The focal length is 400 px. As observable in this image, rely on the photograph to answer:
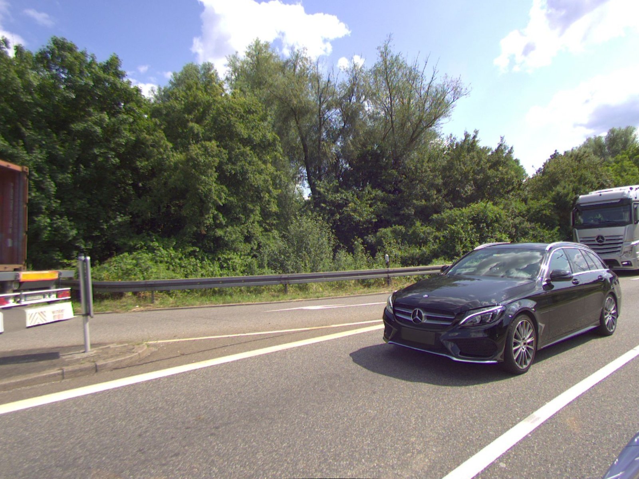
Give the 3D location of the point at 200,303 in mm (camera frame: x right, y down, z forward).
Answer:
(-3502, 1813, 11887)

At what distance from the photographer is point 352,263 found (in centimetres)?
1870

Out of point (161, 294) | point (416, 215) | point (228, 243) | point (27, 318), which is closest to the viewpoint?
point (27, 318)

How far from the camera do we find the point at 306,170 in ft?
111

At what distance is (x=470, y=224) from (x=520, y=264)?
59.2 feet

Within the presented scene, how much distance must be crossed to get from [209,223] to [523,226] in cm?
1949

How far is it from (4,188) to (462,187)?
82.4 ft

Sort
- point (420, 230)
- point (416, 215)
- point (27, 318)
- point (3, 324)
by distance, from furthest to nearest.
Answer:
point (416, 215) > point (420, 230) > point (27, 318) > point (3, 324)

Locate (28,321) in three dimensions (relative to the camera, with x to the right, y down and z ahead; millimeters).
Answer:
(-6106, 1666, 8577)

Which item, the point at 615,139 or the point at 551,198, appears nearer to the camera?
the point at 551,198

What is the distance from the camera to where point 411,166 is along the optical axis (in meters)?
28.2

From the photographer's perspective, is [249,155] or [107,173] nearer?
[107,173]

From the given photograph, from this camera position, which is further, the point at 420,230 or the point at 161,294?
the point at 420,230

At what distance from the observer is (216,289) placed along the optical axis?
42.8 feet

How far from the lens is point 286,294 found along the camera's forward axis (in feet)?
41.7

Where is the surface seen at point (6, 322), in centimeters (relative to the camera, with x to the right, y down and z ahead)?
(-612, 156, 801)

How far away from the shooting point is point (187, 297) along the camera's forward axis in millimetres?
12819

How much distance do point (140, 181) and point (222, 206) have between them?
513 cm

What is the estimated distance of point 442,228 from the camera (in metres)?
24.5

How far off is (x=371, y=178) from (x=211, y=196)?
17754 millimetres

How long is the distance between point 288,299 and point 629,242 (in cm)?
1484

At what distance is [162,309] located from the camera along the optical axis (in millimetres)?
11446

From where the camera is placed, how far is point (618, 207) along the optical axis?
18417 mm
